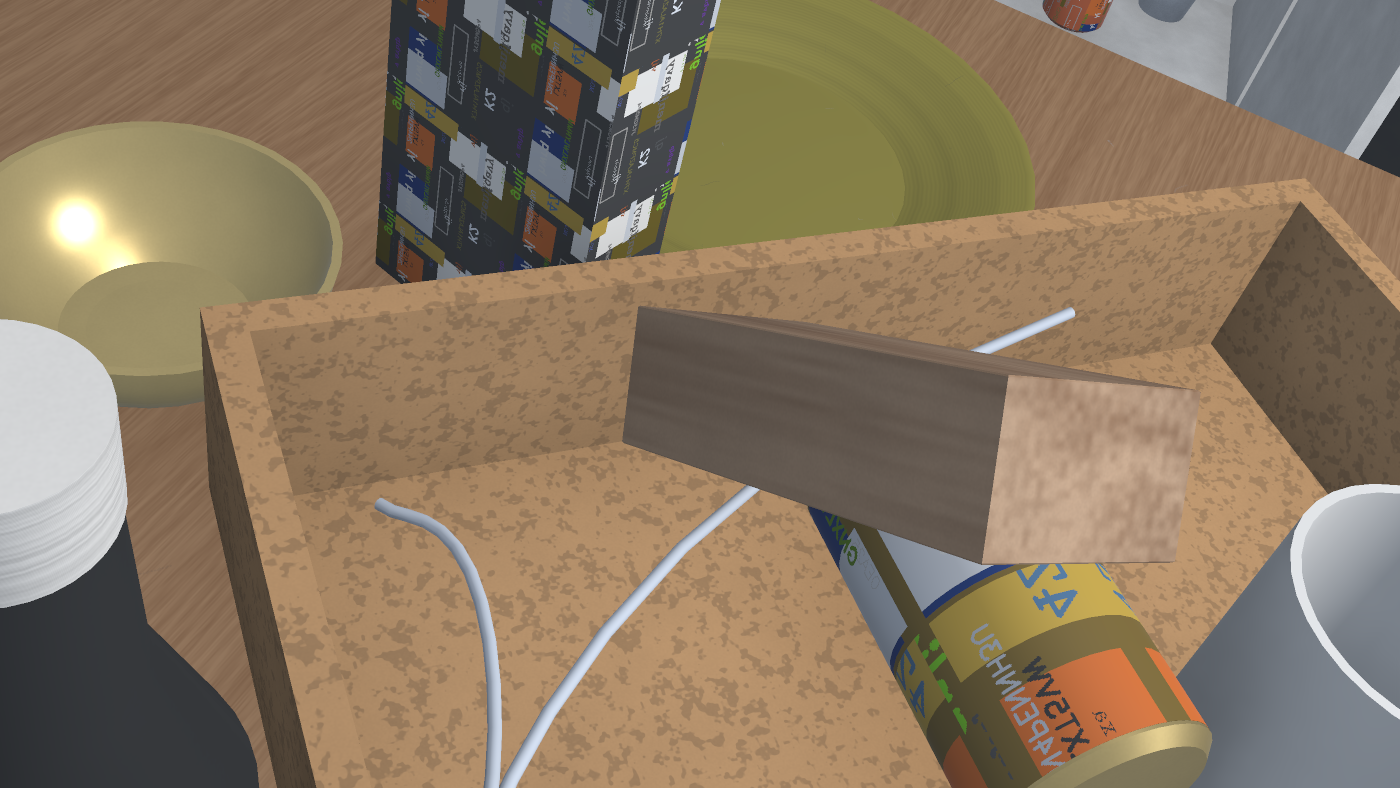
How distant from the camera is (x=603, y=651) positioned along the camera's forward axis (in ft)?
1.439

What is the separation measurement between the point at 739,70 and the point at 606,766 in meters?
0.334

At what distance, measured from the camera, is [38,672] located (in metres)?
0.187

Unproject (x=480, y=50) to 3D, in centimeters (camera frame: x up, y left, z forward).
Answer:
(9.8, 6.3, 43.7)

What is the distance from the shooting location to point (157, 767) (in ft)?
0.708

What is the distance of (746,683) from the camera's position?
17.36 inches

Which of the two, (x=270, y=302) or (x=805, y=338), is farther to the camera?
(x=270, y=302)

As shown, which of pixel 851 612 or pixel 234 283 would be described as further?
pixel 234 283

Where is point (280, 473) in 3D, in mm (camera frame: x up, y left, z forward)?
(-19, 101, 369)

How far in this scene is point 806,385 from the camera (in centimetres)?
34.6

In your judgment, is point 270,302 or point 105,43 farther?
point 105,43

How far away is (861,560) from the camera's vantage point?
429 mm

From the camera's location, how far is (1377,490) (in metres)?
0.417

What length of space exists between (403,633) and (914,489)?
17.8cm

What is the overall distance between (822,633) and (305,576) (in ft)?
0.555

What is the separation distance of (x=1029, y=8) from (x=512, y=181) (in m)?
1.458

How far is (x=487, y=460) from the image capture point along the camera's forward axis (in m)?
0.475
